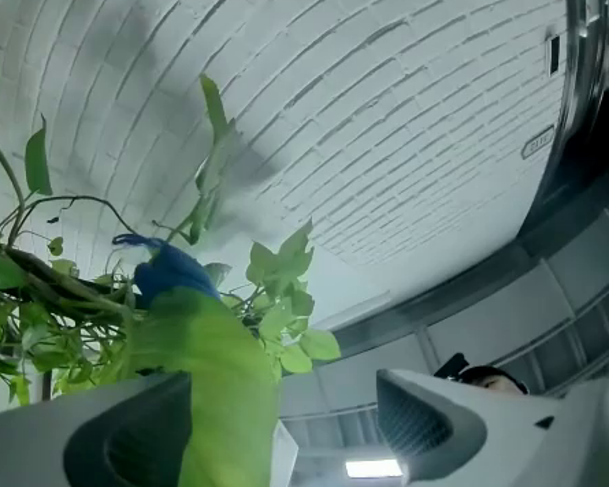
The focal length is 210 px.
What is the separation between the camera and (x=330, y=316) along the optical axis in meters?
1.941

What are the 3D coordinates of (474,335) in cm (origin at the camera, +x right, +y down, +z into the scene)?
(150.7, 75.5, 143.5)

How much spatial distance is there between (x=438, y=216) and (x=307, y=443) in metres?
3.145

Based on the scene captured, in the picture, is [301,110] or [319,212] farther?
[319,212]

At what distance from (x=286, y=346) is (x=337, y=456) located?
2.545 meters

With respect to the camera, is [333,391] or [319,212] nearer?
[319,212]

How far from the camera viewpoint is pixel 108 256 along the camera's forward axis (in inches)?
24.70

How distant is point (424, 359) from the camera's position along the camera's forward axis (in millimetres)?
1612

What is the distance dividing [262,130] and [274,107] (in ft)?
0.216

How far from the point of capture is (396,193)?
0.801m

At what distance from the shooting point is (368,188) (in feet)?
2.450

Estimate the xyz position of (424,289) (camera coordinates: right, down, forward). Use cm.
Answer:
(132.0, 47.0, 206.4)

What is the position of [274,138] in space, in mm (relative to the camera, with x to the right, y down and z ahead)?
(-76, -278, 522)

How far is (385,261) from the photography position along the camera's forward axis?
1.256 metres

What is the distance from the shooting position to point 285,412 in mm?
2227

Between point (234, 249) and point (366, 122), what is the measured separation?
64.9 centimetres

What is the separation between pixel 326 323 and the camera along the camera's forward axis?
78.12 inches

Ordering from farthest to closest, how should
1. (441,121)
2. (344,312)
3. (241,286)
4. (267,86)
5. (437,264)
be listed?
(344,312)
(437,264)
(241,286)
(441,121)
(267,86)

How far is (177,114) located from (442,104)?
2.414ft

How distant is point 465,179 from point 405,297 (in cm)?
158.2

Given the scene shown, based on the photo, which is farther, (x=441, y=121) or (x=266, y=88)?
(x=441, y=121)

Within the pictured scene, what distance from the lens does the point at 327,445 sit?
75.94 inches

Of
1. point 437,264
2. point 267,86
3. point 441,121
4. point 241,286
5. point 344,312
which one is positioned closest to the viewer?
point 267,86
